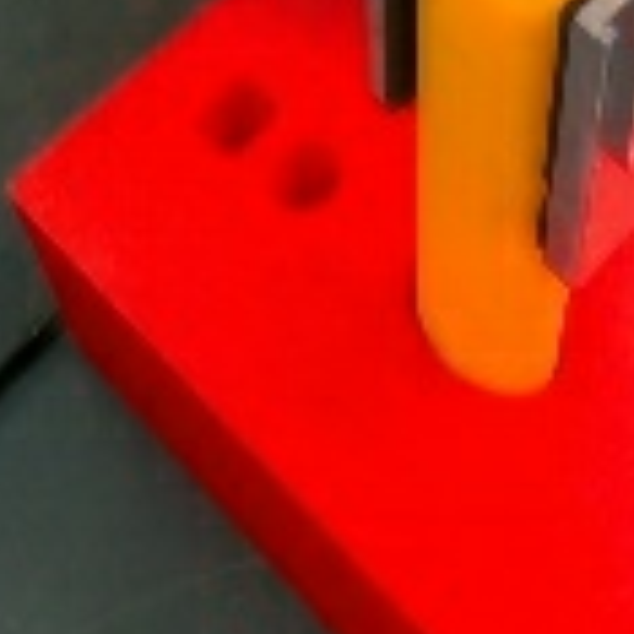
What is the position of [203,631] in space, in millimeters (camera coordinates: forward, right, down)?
(210, -26, 57)

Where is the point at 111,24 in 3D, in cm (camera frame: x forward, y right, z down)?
(26.0, -5.9, -6.4)

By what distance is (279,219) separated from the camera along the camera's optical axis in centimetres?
20.0

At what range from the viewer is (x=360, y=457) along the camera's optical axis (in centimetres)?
16.8

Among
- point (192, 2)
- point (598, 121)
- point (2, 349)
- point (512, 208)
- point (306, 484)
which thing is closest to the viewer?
point (598, 121)

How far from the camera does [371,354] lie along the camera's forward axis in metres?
0.179

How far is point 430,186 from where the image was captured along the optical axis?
0.146 m

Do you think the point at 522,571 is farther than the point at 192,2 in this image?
No

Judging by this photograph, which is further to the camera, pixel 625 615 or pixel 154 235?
pixel 154 235

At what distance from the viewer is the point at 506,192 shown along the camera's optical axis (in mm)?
133

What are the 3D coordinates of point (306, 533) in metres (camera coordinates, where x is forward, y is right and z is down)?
(0.176, -0.002, 0.033)

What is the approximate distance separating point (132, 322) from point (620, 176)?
0.375ft

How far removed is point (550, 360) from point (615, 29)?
0.072 m

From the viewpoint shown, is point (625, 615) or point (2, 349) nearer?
point (625, 615)

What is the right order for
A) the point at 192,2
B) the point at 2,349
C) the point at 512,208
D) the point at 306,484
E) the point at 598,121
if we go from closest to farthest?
1. the point at 598,121
2. the point at 512,208
3. the point at 306,484
4. the point at 2,349
5. the point at 192,2

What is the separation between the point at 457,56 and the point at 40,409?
164 millimetres

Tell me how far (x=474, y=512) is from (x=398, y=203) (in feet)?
0.203

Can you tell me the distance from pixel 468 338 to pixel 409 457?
0.021m

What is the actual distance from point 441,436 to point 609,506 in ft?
0.112

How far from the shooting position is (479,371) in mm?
167

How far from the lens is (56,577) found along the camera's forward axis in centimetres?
22.3

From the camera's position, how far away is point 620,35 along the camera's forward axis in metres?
0.101

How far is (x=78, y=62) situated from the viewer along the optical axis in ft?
0.838
